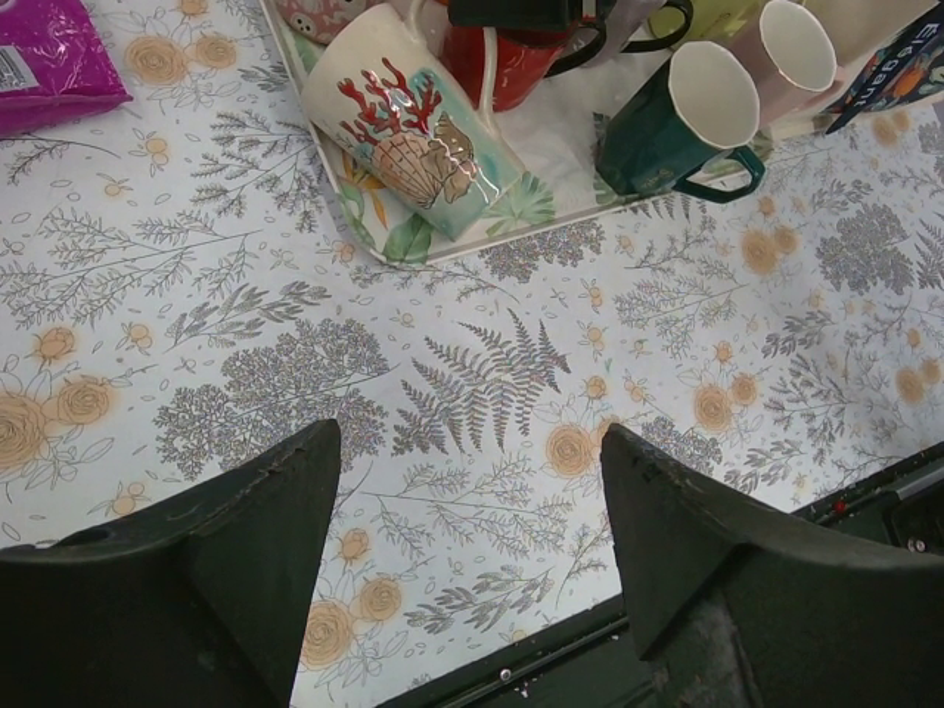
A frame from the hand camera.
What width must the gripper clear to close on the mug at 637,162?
Approximately 10.4 centimeters

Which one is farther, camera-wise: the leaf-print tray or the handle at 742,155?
The leaf-print tray

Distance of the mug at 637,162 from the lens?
Approximately 45.3 centimeters

